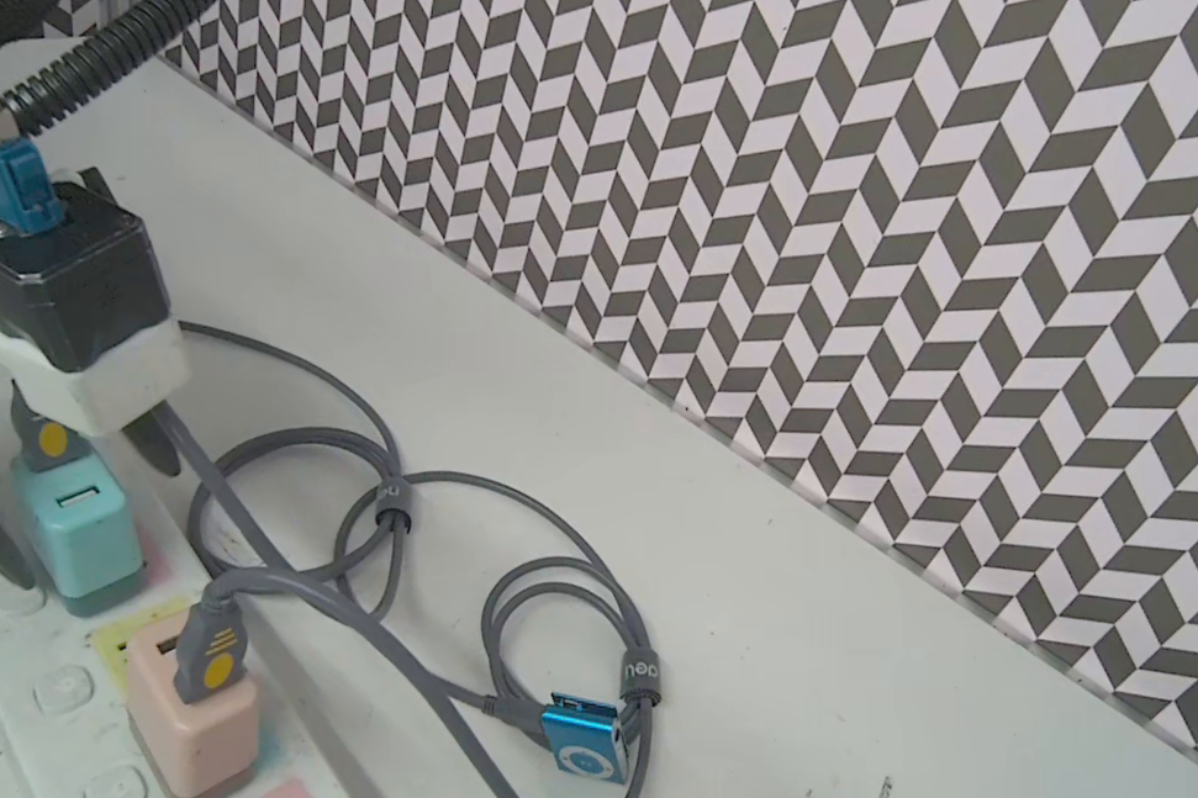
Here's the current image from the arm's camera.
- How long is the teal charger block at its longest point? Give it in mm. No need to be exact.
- Roughly 54 millimeters at its longest.
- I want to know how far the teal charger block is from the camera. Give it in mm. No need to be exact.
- Somewhere near 283 millimeters.
